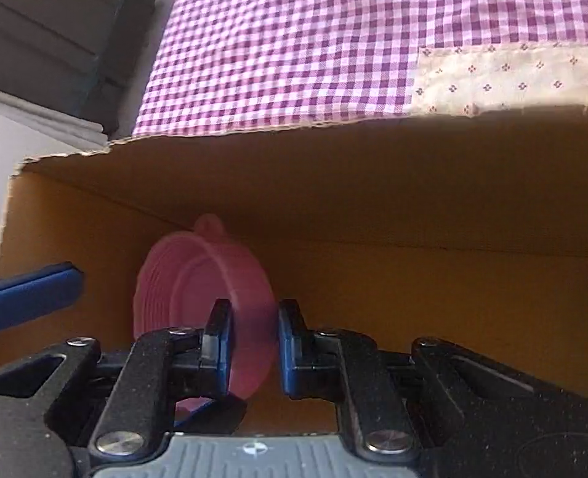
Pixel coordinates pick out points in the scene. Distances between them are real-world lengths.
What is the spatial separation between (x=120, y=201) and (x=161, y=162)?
0.254ft

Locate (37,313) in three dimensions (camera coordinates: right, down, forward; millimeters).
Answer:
(-93, 29, 150)

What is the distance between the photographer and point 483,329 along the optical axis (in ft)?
0.512

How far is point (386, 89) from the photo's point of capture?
8.04 inches

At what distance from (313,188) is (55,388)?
0.084 m

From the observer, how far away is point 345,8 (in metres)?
0.226

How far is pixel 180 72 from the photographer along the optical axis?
0.931 ft

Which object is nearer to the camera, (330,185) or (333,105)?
(330,185)

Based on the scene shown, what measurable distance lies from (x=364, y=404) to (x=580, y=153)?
58 mm

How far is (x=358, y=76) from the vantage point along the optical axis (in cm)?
21.4

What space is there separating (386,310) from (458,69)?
4.25 inches

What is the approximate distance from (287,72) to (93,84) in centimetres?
91.2

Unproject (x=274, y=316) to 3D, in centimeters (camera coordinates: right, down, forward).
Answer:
(-0.6, 2.4, 13.9)

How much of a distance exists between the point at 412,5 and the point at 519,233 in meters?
0.137

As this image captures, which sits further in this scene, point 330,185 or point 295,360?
point 330,185

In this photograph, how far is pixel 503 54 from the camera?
0.174 meters

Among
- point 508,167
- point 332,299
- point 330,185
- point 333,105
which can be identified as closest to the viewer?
point 508,167

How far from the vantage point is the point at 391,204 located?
4.99 inches

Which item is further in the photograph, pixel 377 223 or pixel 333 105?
pixel 333 105

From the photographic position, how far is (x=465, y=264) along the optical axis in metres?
0.164

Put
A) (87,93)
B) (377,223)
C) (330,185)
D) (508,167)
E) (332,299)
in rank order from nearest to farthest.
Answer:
(508,167), (330,185), (377,223), (332,299), (87,93)

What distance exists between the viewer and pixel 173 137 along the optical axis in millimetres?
105

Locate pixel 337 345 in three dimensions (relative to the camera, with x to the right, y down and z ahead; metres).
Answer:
(0.009, 0.023, 0.098)
